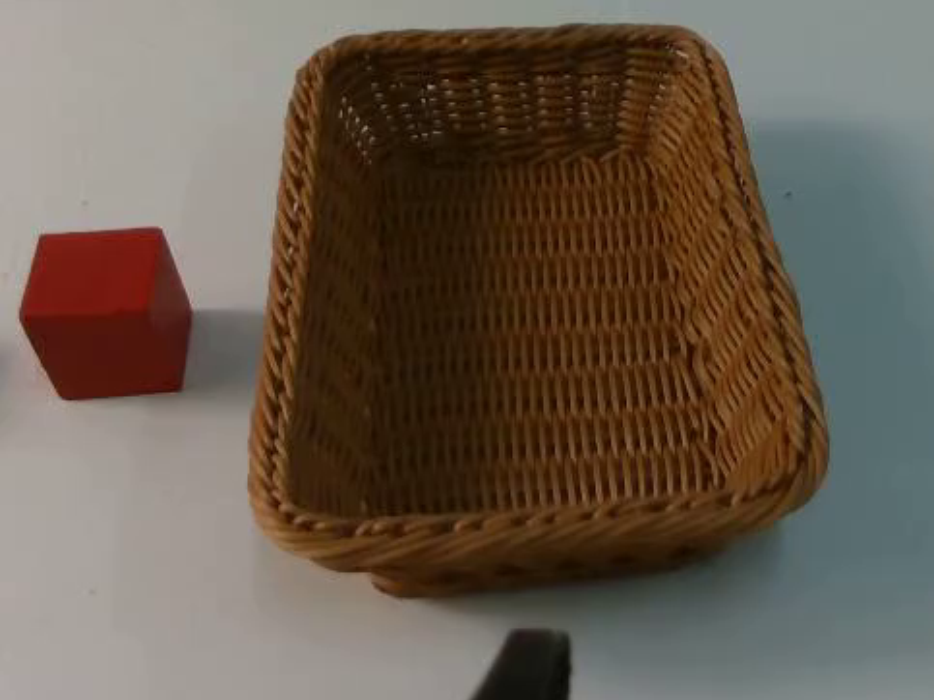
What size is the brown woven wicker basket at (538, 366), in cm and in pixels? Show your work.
Real size ≈ 19.8 cm
Edge pixels: (267, 318), (793, 300)
Size in the image = √((793 − 267)² + (318 − 300)²) = 526 px
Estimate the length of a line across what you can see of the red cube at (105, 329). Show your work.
Real size ≈ 6.7 cm
Edge pixels: (100, 233), (110, 395)
Size in the image = √((110 − 100)² + (395 − 233)²) = 162 px
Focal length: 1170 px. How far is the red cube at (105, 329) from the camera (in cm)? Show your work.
Depth = focal length × real size / size in the image = 1170 × 6.7 / 162 = 48.4 cm
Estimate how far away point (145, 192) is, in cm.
58.9
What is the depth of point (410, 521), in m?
0.387
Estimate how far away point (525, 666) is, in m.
0.104
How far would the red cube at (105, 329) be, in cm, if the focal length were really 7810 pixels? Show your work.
Depth = focal length × real size / size in the image = 7810 × 6.7 / 162 = 323.0 cm
